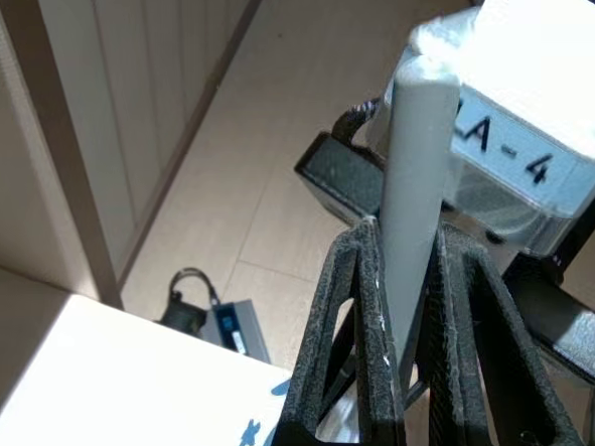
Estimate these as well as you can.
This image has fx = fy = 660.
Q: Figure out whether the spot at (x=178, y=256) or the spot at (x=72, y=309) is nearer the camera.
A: the spot at (x=72, y=309)
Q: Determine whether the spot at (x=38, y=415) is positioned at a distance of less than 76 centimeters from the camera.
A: yes
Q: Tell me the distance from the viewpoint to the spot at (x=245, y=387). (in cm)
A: 35.1 centimeters
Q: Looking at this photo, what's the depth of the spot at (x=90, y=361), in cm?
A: 35.0 centimeters
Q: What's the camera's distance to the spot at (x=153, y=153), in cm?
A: 115.1 centimeters
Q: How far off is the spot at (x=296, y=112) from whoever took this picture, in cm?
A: 146.3 centimeters
